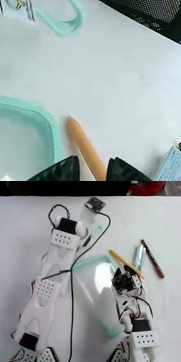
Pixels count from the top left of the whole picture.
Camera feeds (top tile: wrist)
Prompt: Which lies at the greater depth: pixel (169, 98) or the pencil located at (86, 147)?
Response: Pixel (169, 98) is the more distant one.

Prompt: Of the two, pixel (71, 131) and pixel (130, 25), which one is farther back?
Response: I'd go with pixel (130, 25).

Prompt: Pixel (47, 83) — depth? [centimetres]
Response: That's 26.0 centimeters.

